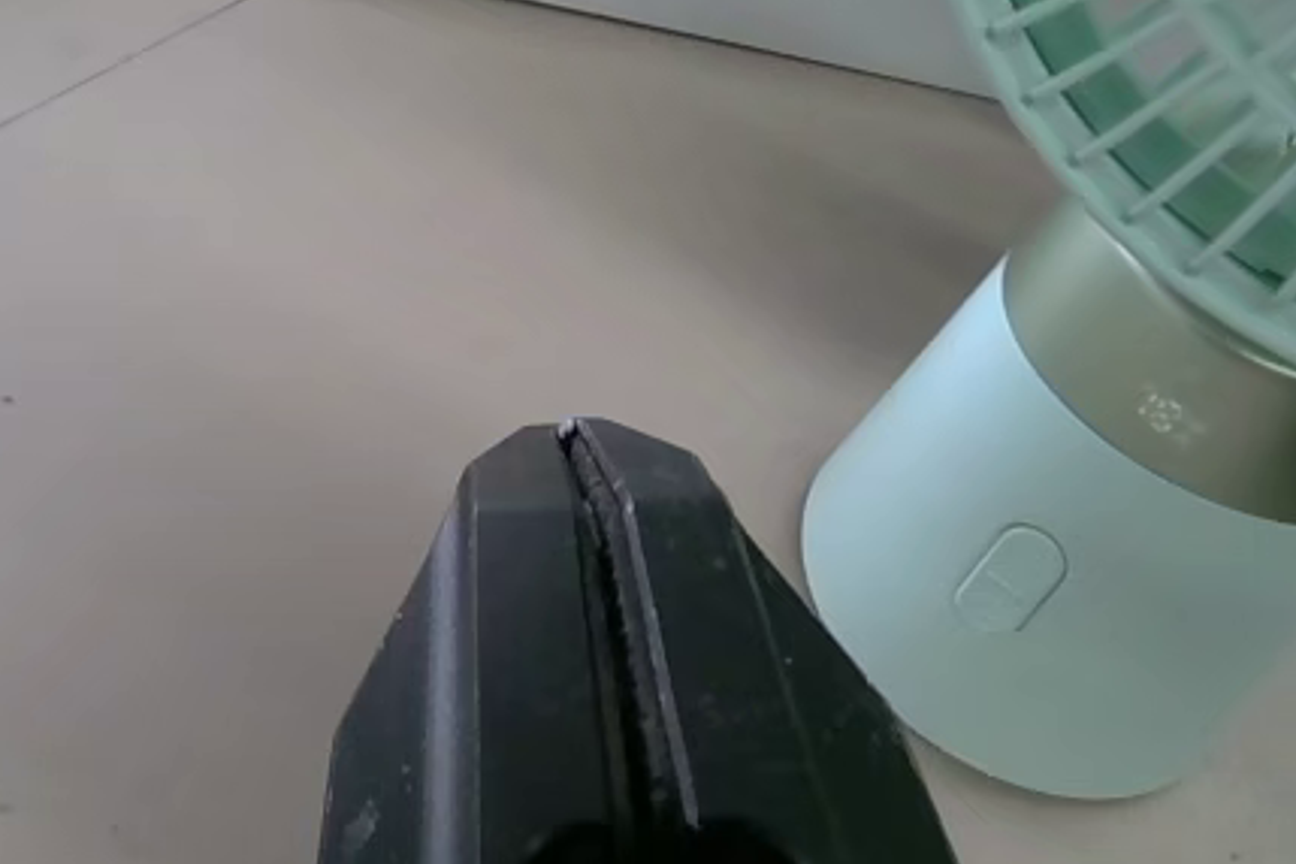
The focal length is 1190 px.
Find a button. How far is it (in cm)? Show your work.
Pixel: (1010, 575)
Edge pixels: (983, 558), (1039, 604)
Span in the image = √((1039 - 983)² + (604 - 558)²) = 72 px
True span ≈ 1.0 cm
Distance = focal length · true span / span in the image = 1190 · 1.0 / 72 = 16.5 cm
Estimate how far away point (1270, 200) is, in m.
0.13
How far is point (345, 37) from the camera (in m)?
0.32
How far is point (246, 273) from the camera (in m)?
0.25
